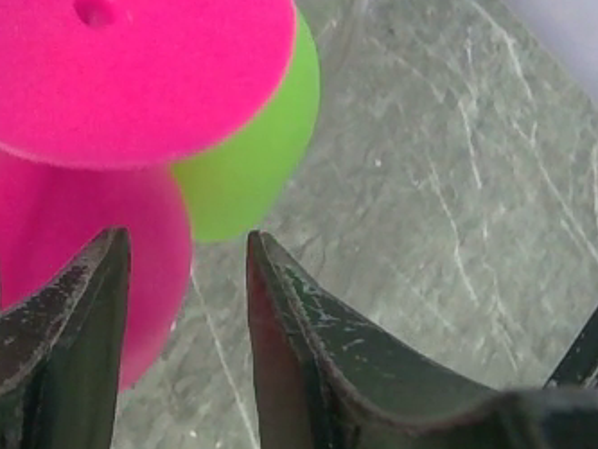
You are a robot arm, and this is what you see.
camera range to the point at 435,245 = 22.9 in
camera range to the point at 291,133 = 10.4 in
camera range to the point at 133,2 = 4.8 in
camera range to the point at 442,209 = 23.5 in
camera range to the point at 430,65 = 25.4 in
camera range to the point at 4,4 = 4.5 in
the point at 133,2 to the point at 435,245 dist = 19.0 in
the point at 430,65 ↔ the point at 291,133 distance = 16.3 in
